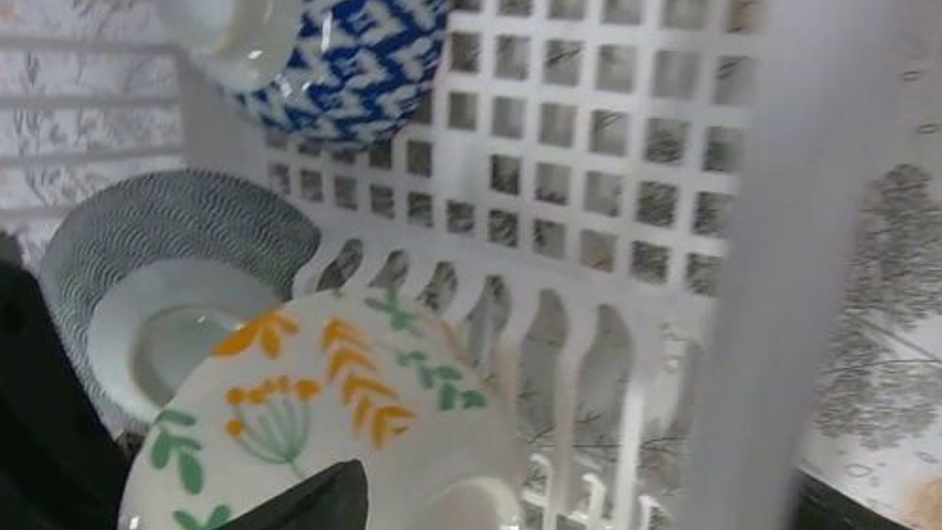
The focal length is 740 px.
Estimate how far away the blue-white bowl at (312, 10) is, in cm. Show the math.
Physical size ≈ 9.3 cm
Opposite edges: (168, 28), (444, 28)
Size in pixels = 444 − 168 = 276 px
Depth = focal length × physical size / size in pixels = 740 × 9.3 / 276 = 24.9 cm
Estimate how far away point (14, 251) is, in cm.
17.2
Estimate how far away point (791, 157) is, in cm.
8.9
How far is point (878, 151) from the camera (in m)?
0.217
